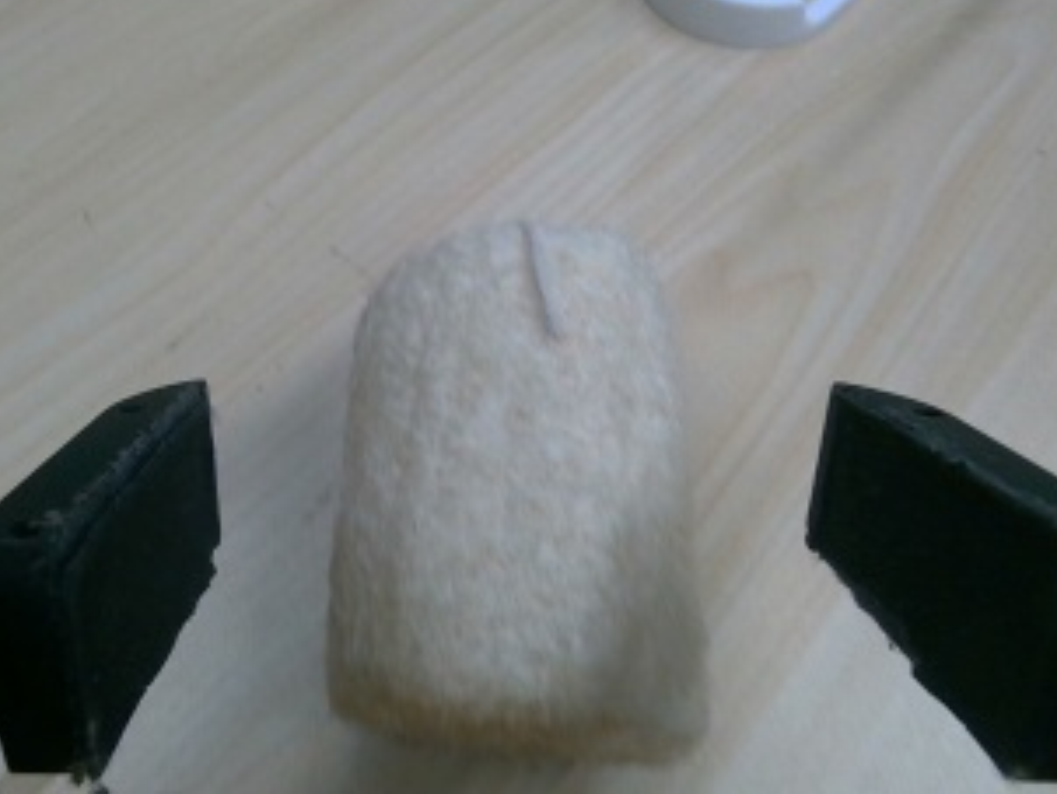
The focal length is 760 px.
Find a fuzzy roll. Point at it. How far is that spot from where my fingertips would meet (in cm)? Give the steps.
Where the fingertips would meet: pixel (513, 425), depth ~ 11.4 cm
Fuzzy roll: pixel (512, 480), depth ~ 11.3 cm
Forward = object depth - fingertip depth = 11.3 - 11.4 = -0.1 cm
Right of the fingertips ~ 0.0 cm
Down from the fingertips ~ 0.8 cm
Total distance = sqrt(forward**2 + right**2 + down**2) = sqrt((-0.1)**2 + 0.0**2 + 0.8**2) = 0.8 cm
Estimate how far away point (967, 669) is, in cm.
7.3
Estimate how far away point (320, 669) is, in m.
0.158
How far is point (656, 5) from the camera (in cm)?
24.6
